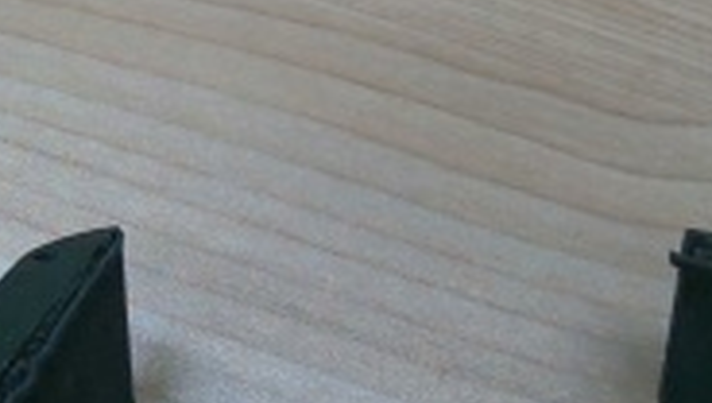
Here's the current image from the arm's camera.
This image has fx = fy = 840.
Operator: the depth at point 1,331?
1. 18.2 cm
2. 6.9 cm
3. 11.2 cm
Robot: 2. 6.9 cm
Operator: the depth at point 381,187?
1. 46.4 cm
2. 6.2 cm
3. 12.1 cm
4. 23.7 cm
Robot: 3. 12.1 cm
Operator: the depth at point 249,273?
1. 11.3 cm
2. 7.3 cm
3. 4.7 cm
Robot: 1. 11.3 cm
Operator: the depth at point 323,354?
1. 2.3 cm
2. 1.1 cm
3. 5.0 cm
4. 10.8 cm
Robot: 4. 10.8 cm
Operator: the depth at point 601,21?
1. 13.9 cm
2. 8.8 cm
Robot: 1. 13.9 cm
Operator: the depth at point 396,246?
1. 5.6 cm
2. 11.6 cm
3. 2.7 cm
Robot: 2. 11.6 cm
